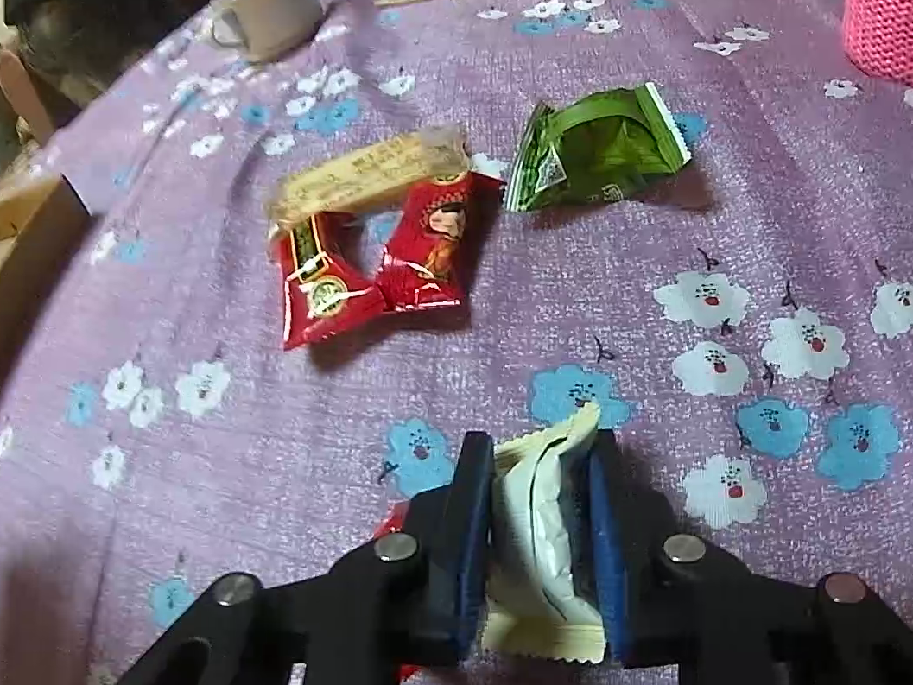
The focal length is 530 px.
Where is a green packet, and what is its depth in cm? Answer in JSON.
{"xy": [596, 151], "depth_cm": 17.0}
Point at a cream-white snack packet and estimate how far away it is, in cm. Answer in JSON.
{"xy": [540, 548], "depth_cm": 10.0}
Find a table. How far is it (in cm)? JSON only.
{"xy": [843, 212], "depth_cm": 16.1}
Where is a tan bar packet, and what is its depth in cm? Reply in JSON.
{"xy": [372, 173], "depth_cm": 20.2}
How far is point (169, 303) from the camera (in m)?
0.187
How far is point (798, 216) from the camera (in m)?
0.164
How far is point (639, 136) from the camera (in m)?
0.166
